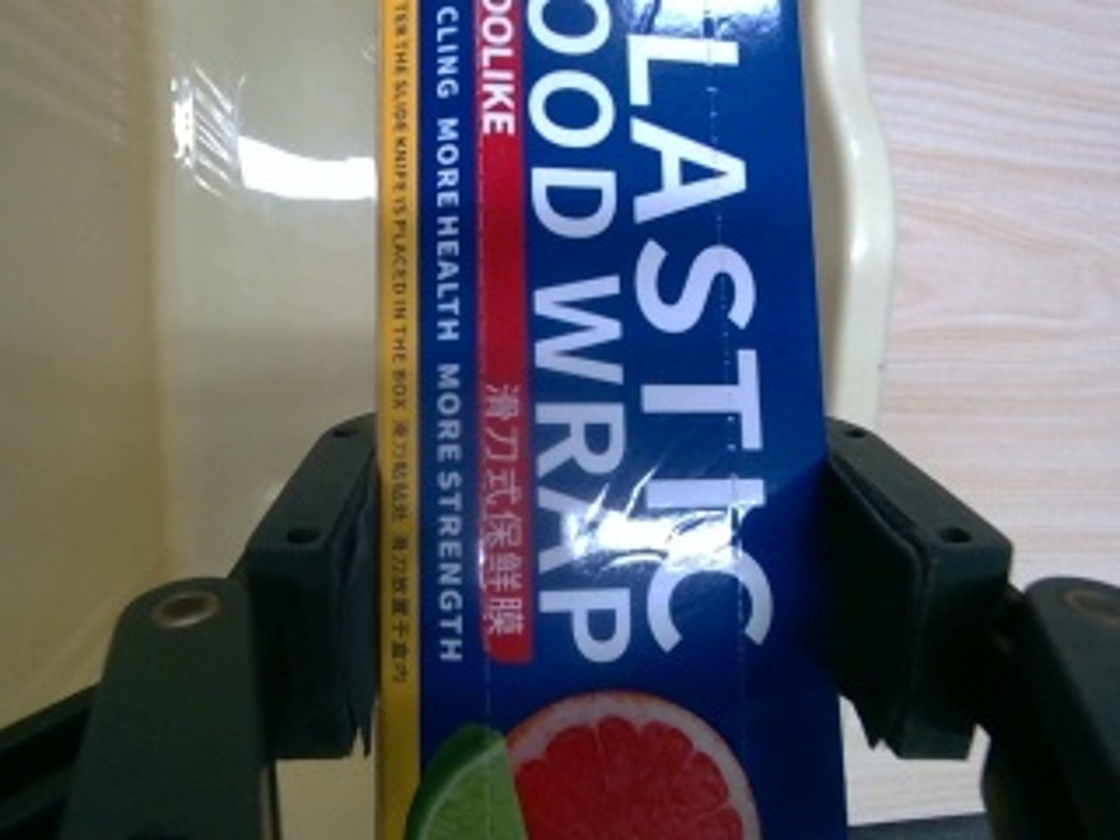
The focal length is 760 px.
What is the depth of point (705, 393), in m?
0.09
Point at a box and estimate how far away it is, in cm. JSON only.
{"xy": [610, 708], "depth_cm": 8.2}
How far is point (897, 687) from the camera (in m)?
0.08
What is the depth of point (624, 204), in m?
0.09
